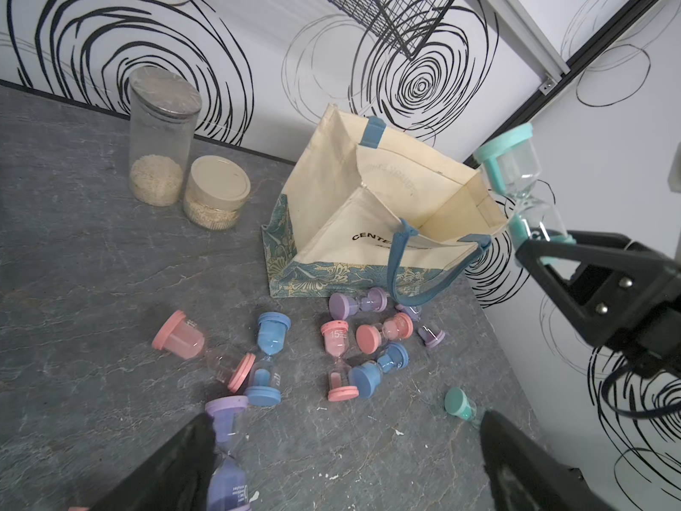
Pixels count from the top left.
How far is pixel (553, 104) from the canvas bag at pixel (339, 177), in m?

About 0.683 m, straight-line.

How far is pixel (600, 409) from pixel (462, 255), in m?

About 0.448 m, straight-line.

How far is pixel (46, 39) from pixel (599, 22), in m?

About 0.989 m, straight-line.

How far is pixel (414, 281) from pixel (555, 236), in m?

About 0.349 m, straight-line.

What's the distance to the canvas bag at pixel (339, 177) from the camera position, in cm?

Roughly 33.5 cm.

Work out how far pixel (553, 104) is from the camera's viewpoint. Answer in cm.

Roughly 68.9 cm from the viewpoint.

